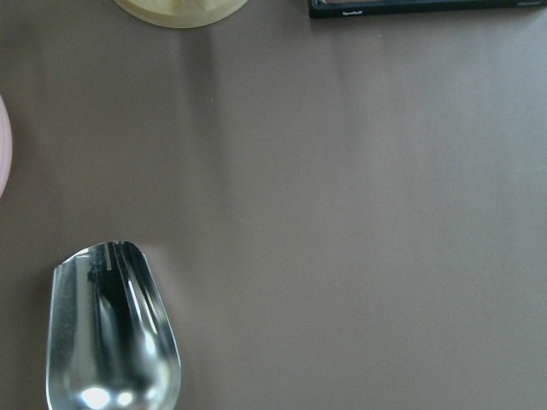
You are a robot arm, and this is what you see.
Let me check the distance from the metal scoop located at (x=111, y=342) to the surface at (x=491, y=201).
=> About 32.1 cm
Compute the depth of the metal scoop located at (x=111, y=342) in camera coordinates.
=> About 29.1 cm
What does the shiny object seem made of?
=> metal
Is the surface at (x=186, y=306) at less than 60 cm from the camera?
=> Yes
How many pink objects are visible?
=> one
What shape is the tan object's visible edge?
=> curved, like part of a circle
